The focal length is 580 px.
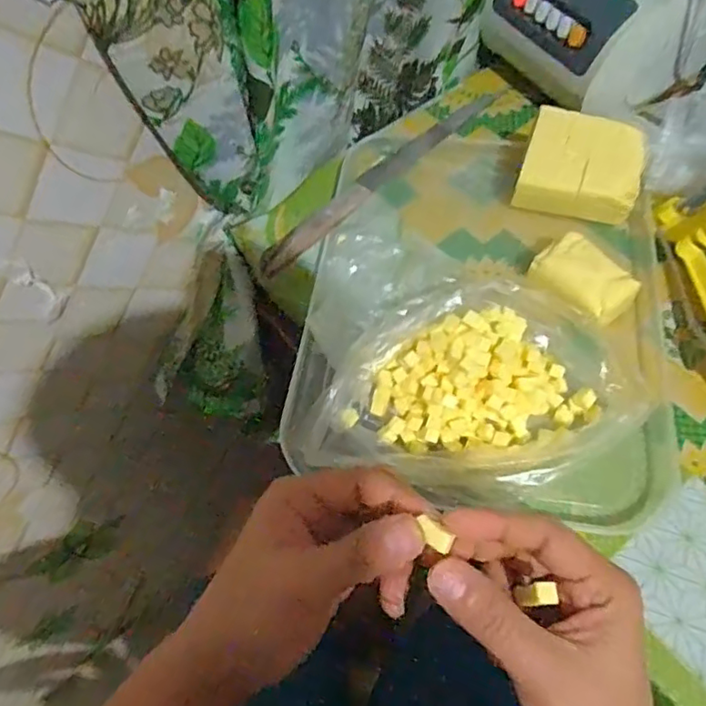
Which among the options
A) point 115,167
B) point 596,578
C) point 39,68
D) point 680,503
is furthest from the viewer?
point 115,167

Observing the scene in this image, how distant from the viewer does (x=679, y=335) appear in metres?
0.404

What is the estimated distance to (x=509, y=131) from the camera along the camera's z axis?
519 millimetres

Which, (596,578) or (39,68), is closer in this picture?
(596,578)

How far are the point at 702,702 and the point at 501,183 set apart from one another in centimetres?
37.3

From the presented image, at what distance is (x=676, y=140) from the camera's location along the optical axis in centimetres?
42.3

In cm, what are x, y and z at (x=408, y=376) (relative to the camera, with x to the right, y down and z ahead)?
(3.5, 1.5, 36.9)

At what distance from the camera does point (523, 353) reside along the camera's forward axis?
37.8 cm

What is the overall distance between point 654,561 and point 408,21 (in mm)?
433

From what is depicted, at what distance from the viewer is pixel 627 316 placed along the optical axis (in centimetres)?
41.3

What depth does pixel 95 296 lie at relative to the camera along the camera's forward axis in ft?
1.484

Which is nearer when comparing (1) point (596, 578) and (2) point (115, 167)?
(1) point (596, 578)

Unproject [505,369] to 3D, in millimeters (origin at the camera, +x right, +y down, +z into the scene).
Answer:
(99, 11, 374)

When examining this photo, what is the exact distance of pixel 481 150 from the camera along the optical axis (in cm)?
48.9

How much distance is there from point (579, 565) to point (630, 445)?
0.152 m

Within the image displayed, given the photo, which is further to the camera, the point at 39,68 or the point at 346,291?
the point at 346,291

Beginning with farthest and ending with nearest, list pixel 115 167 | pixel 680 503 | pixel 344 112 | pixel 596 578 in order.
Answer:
pixel 344 112 → pixel 115 167 → pixel 680 503 → pixel 596 578

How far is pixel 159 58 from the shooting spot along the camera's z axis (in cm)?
28.7

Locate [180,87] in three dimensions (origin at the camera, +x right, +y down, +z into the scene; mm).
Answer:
(-92, -142, 309)

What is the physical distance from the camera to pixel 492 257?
1.469 ft

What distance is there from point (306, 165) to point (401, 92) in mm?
131

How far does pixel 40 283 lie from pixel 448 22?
1.207 ft

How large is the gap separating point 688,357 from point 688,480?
0.299ft
